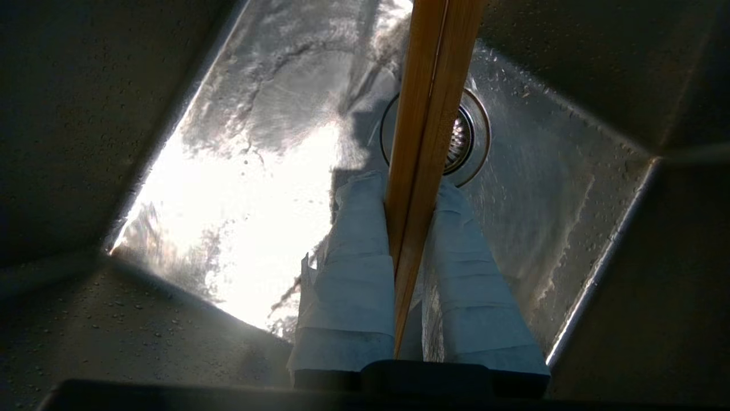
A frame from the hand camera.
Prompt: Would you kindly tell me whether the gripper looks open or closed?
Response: Mostly closed, around the wood

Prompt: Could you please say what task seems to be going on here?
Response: Handling wooden sticks over a sink

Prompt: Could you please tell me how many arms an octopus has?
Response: Eight arms

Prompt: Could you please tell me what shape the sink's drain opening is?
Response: Round

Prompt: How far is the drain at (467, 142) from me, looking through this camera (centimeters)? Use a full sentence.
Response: In camera coordinates, the drain at (467, 142) has a depth of 39.7 centimeters.

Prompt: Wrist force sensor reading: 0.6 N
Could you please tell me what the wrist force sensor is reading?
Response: The wrist force sensor is reading 0.6 N.

